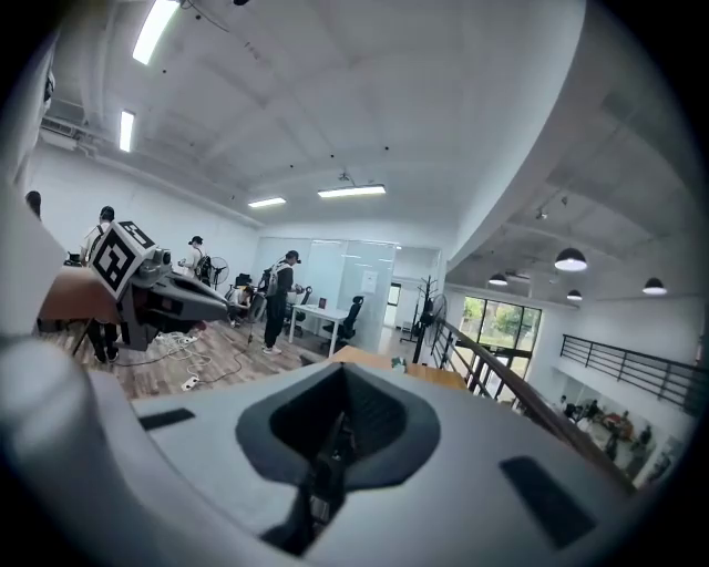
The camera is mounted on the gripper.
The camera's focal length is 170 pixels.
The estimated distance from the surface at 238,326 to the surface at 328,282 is 2.30 m.
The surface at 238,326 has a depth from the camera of 3.31 m.
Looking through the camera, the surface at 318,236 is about 4.12 m away.
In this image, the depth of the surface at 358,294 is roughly 3.65 m.
